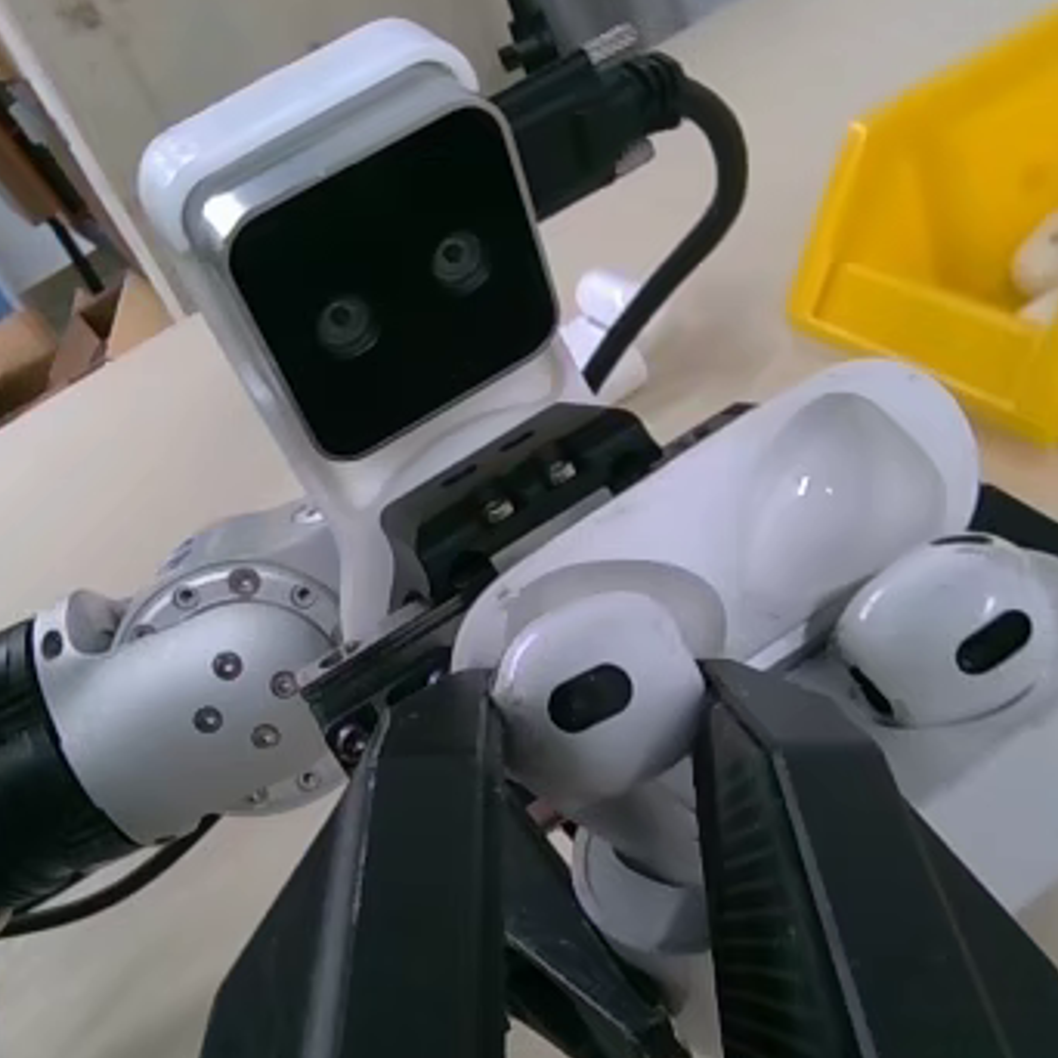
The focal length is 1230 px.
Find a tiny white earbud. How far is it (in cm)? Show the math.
Location: (945, 638)
Endpoints: (859, 679), (1044, 586)
Size in pixels = sqrt((1044 - 859)**2 + (679 - 586)**2) = 207 px
Actual size ~ 2.0 cm
Distance from the camera = focal length * actual size / size in pixels = 1230 * 2.0 / 207 = 11.9 cm
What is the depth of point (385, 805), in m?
0.074
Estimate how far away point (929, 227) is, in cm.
39.5
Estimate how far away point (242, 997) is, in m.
0.065
